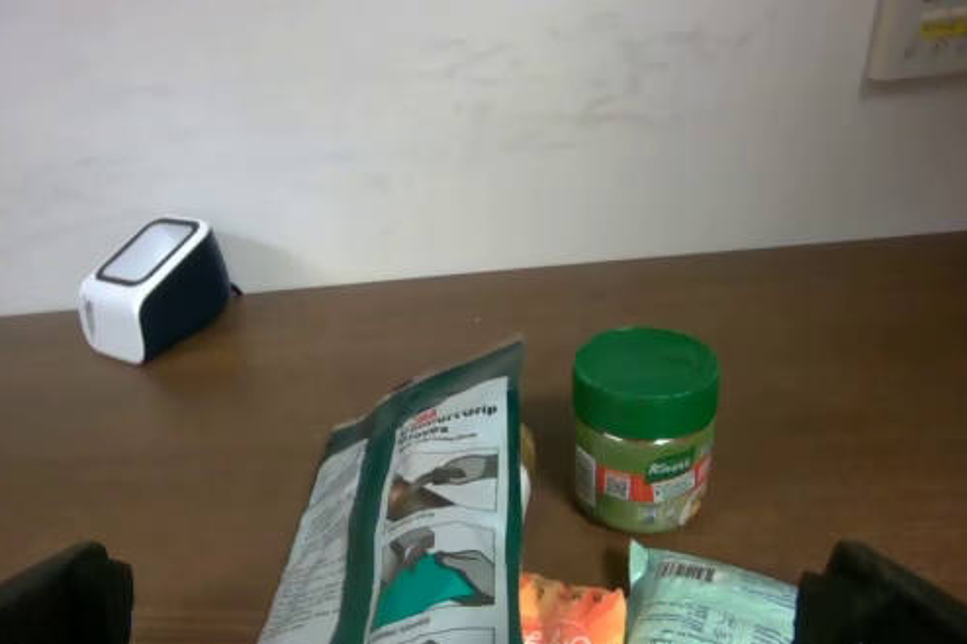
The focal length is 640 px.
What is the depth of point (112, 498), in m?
0.389
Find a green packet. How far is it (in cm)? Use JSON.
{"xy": [711, 613], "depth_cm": 23.1}
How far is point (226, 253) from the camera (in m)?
0.632
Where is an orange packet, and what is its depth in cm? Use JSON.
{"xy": [572, 615], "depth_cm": 24.3}
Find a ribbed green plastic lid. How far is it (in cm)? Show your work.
Pixel: (644, 368)
Opposite edges: (574, 383), (717, 383)
Size in the image = 717 - 574 = 143 px
Physical size ≈ 6.1 cm
Distance = focal length · physical size / size in the image = 640 · 6.1 / 143 = 27.3 cm
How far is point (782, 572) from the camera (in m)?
0.285
